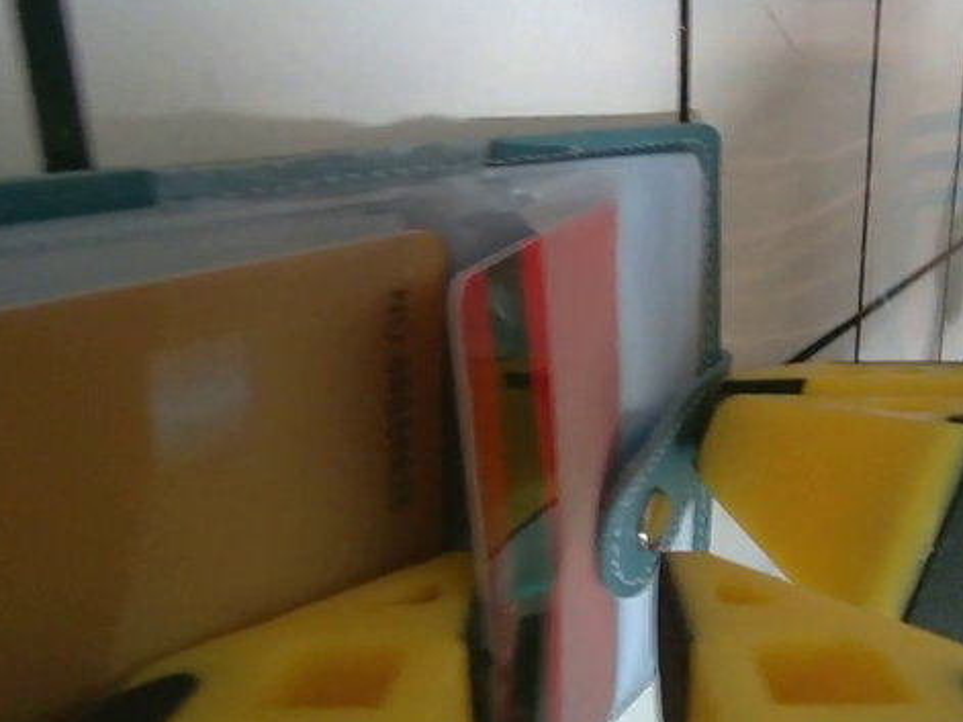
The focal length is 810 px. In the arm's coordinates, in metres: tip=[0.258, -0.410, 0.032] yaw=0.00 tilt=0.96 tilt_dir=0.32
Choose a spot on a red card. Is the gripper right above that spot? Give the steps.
Red card: pixel (542, 412)
Going straight down, the gripper lands at: (541, 571)
Gap right in the image ≈ 0.004 m
Gap up in the image ≈ 0.018 m
Image right, in the arm's axes = (cos(yaw), sin(yaw)) = (cos(0.00), sin(0.00)) = (1.000, 0.000)
Image up, in the arm's axes = (-sin(yaw), cos(yaw)) = (0.000, 1.000)
Move = gap right × image right + gap up × image up = 0.004 × (1.000, 0.000) + 0.018 × (0.000, 1.000) = (0.004, 0.018) m
New position = tip + move = (0.258, -0.410) + (0.004, 0.018) = (0.262, -0.392) m
Distance to move = √(0.004² + 0.018²) = 0.018 m
Lined up (within 0.02 m)? 0.018 < 0.02, so yes
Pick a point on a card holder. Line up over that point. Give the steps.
Card holder: pixel (704, 207)
Going straight down, the gripper lands at: (541, 571)
Gap right in the image ≈ 0.060 m
Gap up in the image ≈ 0.038 m
Image right, in the arm's axes = (cos(yaw), sin(yaw)) = (cos(0.00), sin(0.00)) = (1.000, 0.000)
Image up, in the arm's axes = (-sin(yaw), cos(yaw)) = (0.000, 1.000)
Move = gap right × image right + gap up × image up = 0.060 × (1.000, 0.000) + 0.038 × (0.000, 1.000) = (0.060, 0.038) m
New position = tip + move = (0.258, -0.410) + (0.060, 0.038) = (0.318, -0.372) m
Distance to move = √(0.060² + 0.038²) = 0.071 m
Lined up before moving (within 0.02 m)? 0.071 ≥ 0.02, so no
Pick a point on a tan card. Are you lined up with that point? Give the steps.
Tan card: pixel (164, 473)
Going straight down, the gripper lands at: (541, 571)
Gap right in the image ≈ -0.040 m
Gap up in the image ≈ 0.025 m
Image right, in the arm's axes = (cos(yaw), sin(yaw)) = (cos(0.00), sin(0.00)) = (1.000, 0.000)
Image up, in the arm's axes = (-sin(yaw), cos(yaw)) = (0.000, 1.000)
Move = gap right × image right + gap up × image up = -0.040 × (1.000, 0.000) + 0.025 × (0.000, 1.000) = (-0.040, 0.025) m
New position = tip + move = (0.258, -0.410) + (-0.040, 0.025) = (0.218, -0.385) m
Distance to move = √((-0.040)² + 0.025²) = 0.047 m
Lined up (within 0.02 m)? 0.047 ≥ 0.02, so no
